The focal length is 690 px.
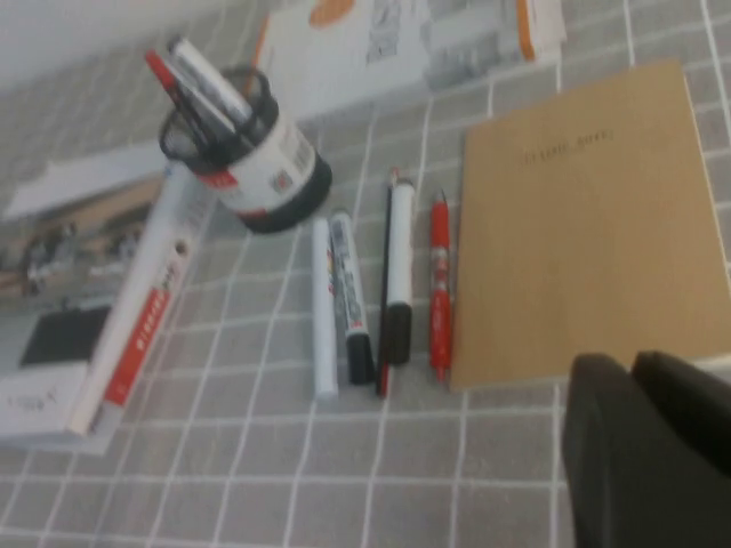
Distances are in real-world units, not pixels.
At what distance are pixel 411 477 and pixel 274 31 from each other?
0.485 metres

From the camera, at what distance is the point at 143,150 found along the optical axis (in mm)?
623

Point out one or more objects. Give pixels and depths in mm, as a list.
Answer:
- brown notebook [583, 218]: 389 mm

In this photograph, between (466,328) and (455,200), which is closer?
(466,328)

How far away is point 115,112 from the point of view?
0.783 m

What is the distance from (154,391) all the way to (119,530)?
9.6 cm

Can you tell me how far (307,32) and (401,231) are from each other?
288mm

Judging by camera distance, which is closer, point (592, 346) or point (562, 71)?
point (592, 346)

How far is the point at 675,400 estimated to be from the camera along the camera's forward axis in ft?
0.326

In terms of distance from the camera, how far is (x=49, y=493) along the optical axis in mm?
481

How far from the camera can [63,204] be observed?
63.7 centimetres

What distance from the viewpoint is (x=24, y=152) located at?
84.7cm

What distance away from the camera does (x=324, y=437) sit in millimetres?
400

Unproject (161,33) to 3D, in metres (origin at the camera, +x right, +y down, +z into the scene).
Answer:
(-0.238, -0.304, 0.851)

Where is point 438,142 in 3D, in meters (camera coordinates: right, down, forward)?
(0.059, -0.101, 0.500)

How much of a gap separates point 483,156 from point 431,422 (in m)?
0.188

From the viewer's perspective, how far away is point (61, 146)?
0.802m

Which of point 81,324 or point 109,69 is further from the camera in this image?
point 109,69
